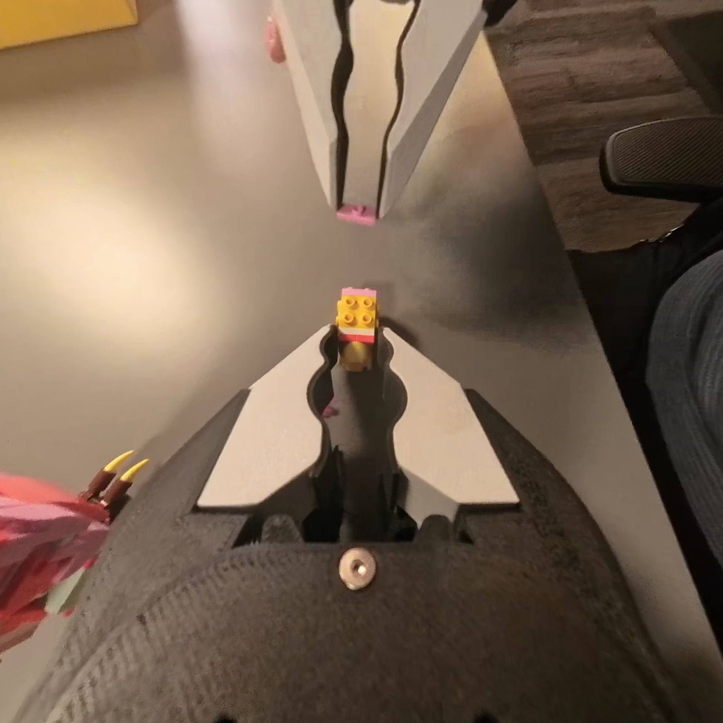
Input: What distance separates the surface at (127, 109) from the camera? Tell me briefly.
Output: The distance between the lens and the surface at (127, 109) is 8 inches.
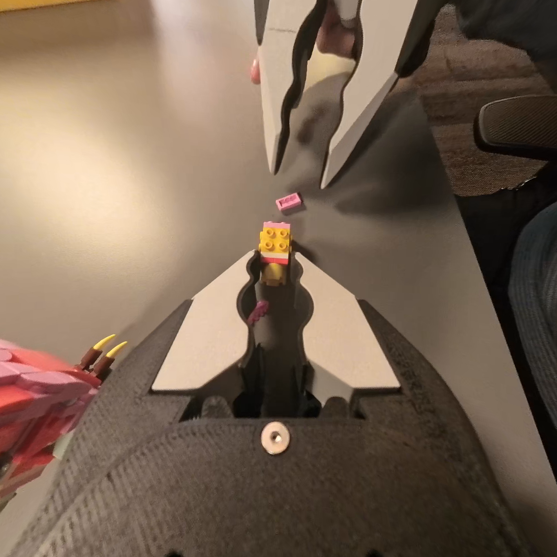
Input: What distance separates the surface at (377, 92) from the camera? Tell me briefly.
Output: The distance between the lens and the surface at (377, 92) is 5 inches.
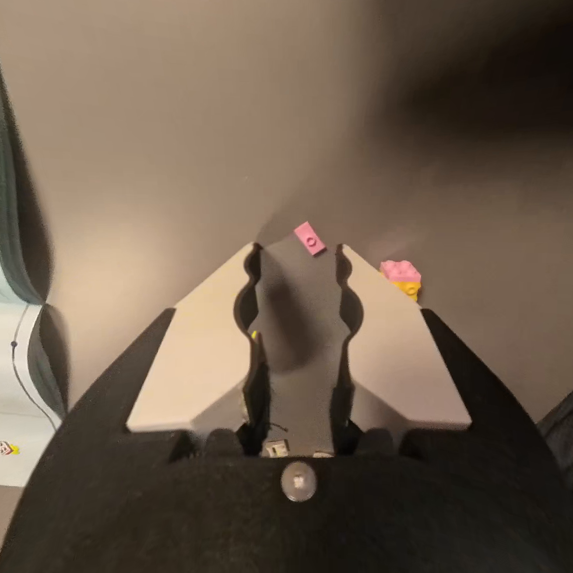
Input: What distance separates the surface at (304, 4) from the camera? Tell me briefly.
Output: The distance between the lens and the surface at (304, 4) is 4 inches.
